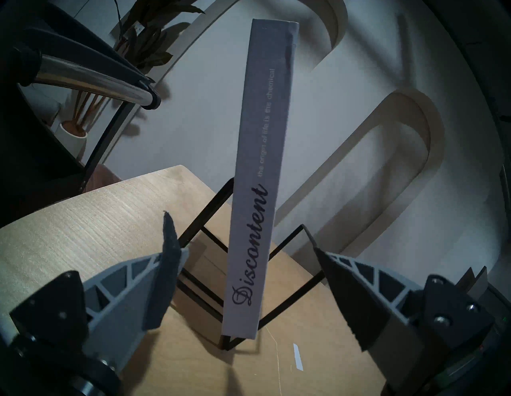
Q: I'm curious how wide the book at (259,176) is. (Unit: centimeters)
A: 2.9 cm.
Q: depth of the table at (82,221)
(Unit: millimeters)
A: 175 mm.
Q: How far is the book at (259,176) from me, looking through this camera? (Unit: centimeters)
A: 12.3 cm.
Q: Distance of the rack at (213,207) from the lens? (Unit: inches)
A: 6.3 in.
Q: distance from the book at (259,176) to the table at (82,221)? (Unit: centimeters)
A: 19.0 cm.
